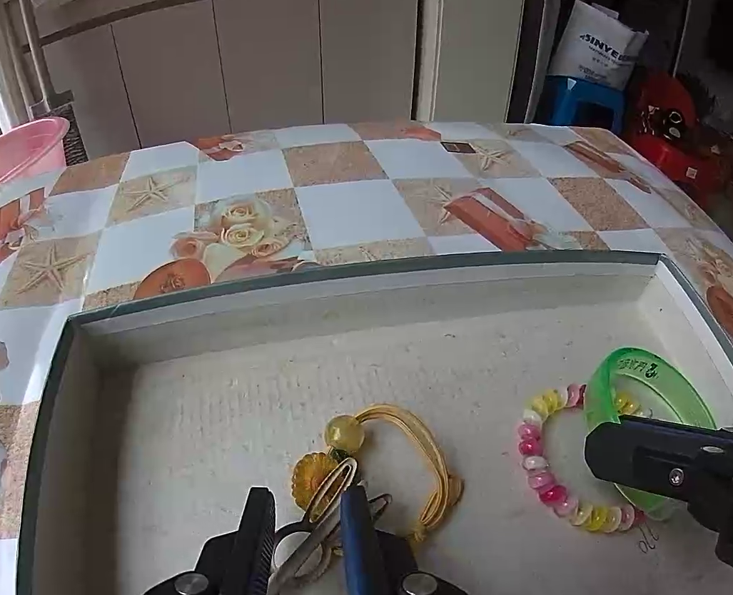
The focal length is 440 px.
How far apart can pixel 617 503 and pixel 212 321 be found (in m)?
0.173

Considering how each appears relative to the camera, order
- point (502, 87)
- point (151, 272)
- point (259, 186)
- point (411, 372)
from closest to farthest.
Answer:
point (411, 372) < point (151, 272) < point (259, 186) < point (502, 87)

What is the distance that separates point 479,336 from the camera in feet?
0.625

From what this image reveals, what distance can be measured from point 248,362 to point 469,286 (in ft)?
0.324

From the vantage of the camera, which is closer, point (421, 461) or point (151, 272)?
point (421, 461)

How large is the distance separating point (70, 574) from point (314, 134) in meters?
0.339

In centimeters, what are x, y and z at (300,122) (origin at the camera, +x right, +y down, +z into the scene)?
(-19.4, -57.3, 133.6)

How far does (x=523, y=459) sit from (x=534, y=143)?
31.5 cm

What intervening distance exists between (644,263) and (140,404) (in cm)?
25.2

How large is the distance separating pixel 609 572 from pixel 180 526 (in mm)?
152

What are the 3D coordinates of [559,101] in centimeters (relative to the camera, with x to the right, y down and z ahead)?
(67.9, -70.8, 133.1)

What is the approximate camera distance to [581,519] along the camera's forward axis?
0.415 feet

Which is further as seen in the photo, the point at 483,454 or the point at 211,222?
the point at 211,222

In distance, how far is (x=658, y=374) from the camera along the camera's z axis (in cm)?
17.0

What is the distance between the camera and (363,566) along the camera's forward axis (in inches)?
3.05

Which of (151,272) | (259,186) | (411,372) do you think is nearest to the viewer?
(411,372)

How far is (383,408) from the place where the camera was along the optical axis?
0.150 meters

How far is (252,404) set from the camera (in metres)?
0.159

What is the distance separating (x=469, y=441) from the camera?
0.498 ft

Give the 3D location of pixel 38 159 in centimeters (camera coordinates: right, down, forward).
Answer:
(-58.1, -29.4, 62.3)

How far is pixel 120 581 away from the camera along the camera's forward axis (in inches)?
4.12

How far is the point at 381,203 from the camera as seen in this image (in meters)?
0.269
